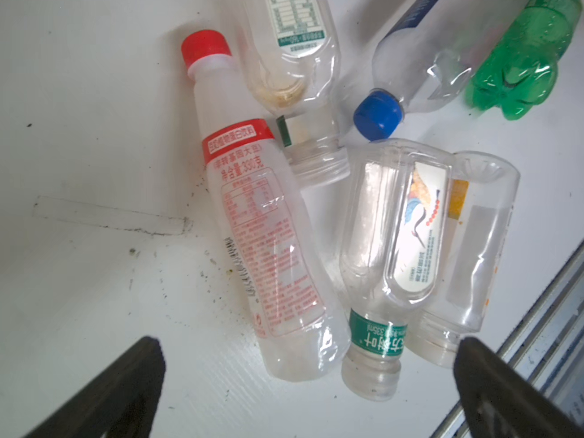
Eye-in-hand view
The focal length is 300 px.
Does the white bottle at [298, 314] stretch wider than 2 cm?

Yes.

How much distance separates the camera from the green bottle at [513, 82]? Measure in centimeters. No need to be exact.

24 cm.

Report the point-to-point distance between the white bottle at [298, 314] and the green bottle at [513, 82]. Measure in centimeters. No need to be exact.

24 cm.

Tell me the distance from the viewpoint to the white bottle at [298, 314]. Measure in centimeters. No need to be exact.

16 cm.

